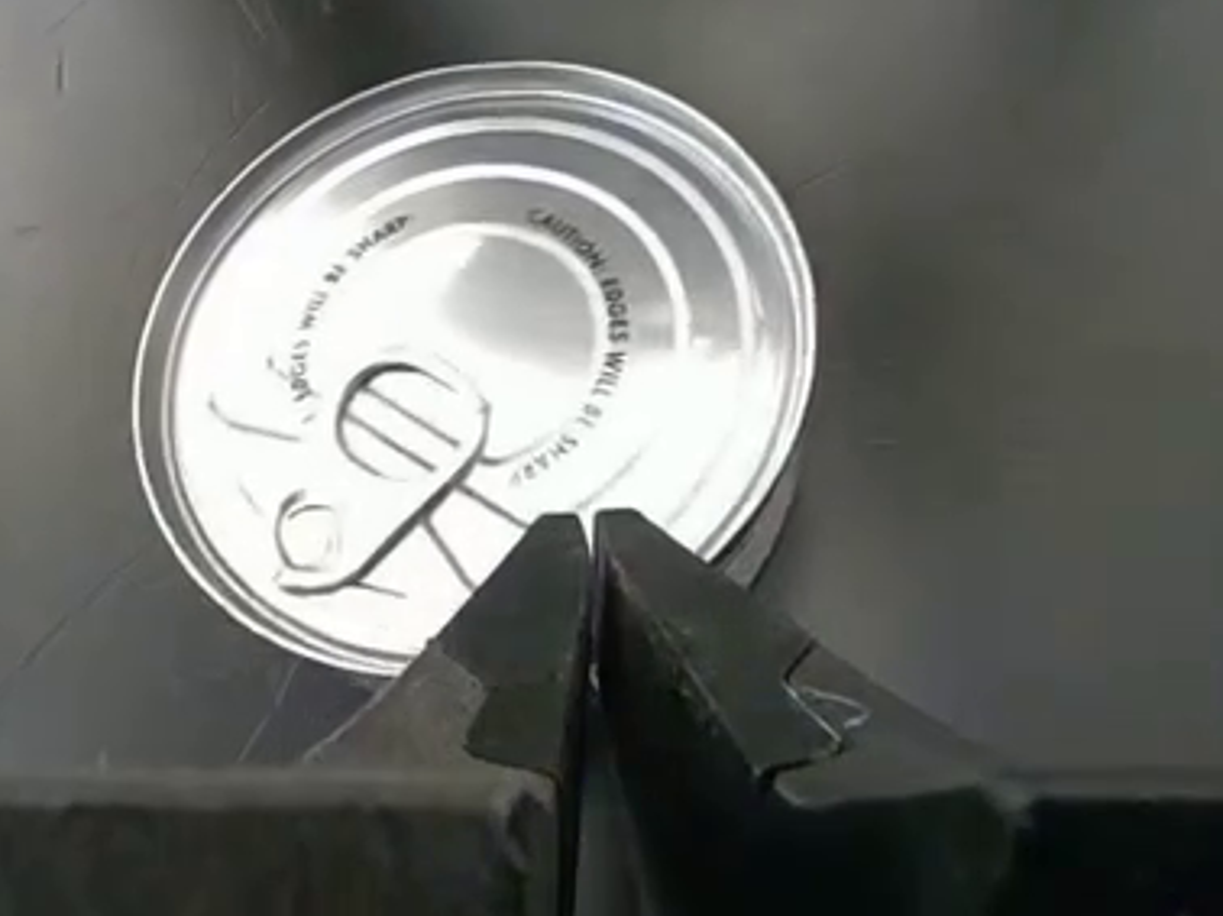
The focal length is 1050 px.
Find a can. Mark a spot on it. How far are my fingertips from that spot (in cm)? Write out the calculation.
Where the fingertips would meet: pixel (591, 554), depth ≈ 11.0 cm
Can: pixel (480, 331), depth ≈ 12.6 cm
Ahead = object depth - fingertip depth = 12.6 - 11.0 = 1.6 cm
Right of the fingertips ≈ -1.2 cm
Down from the fingertips ≈ -2.4 cm
Distance = sqrt(ahead^2 + right^2 + down^2) = sqrt(1.6^2 + (-1.2)^2 + (-2.4)^2) = 3.1 cm
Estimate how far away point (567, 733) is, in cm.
6.3
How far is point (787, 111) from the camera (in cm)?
17.4
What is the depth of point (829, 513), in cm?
14.2
